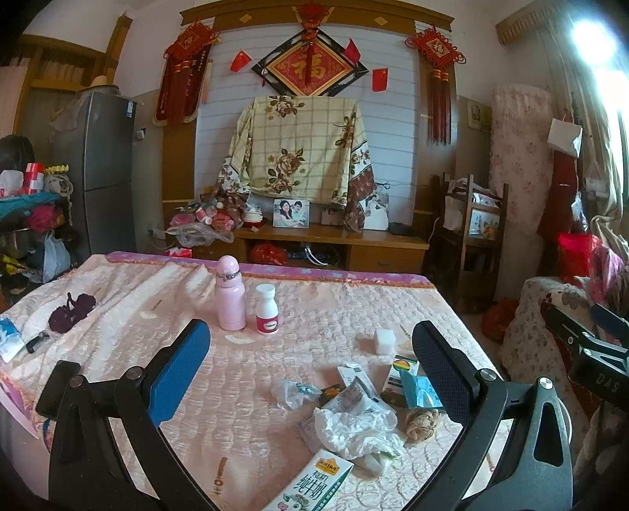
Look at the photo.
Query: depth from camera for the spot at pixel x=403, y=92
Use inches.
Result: Around 58.2 inches.
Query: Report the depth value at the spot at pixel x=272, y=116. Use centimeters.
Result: 148.3 centimeters or so.
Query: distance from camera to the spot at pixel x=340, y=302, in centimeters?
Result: The camera is 67.4 centimeters from the spot at pixel x=340, y=302.
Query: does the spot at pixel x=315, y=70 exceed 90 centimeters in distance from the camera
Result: yes
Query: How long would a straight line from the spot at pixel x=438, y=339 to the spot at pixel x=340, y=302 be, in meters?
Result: I get 0.597 meters.
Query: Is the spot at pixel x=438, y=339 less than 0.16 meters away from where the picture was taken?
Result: yes
